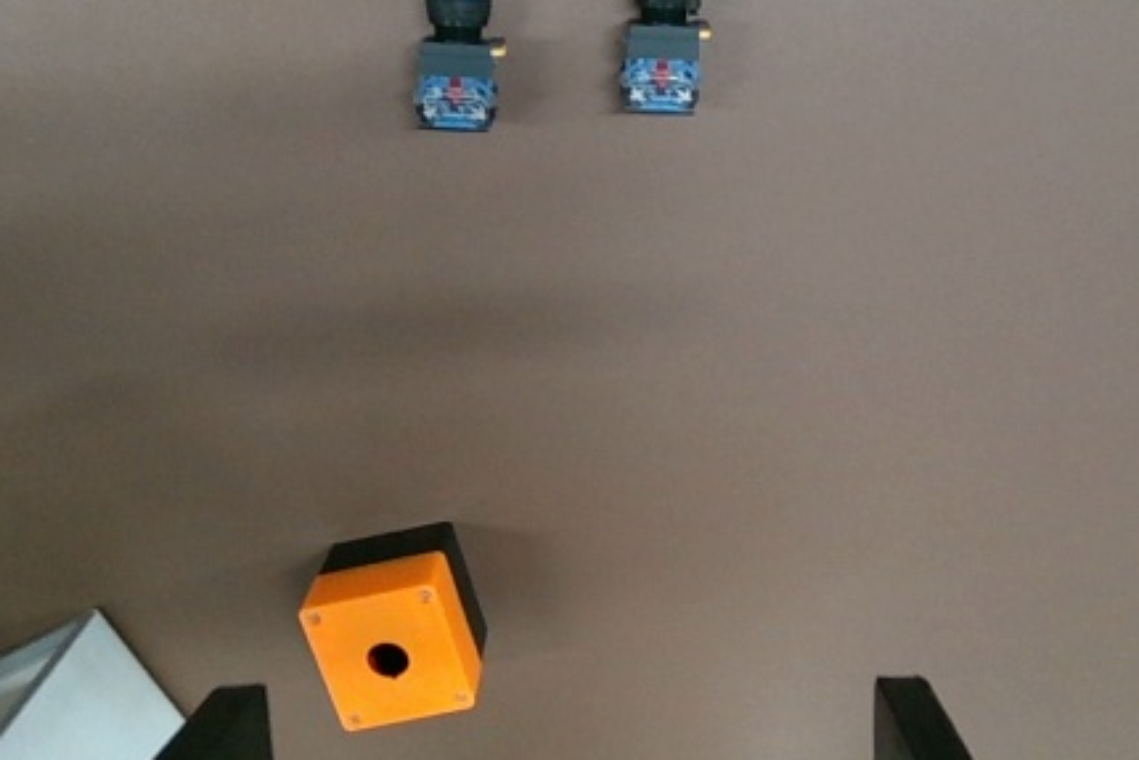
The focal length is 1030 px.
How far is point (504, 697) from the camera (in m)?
0.61
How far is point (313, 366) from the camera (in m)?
0.54
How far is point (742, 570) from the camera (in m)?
0.58
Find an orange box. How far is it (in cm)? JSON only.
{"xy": [390, 618], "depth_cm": 51.7}
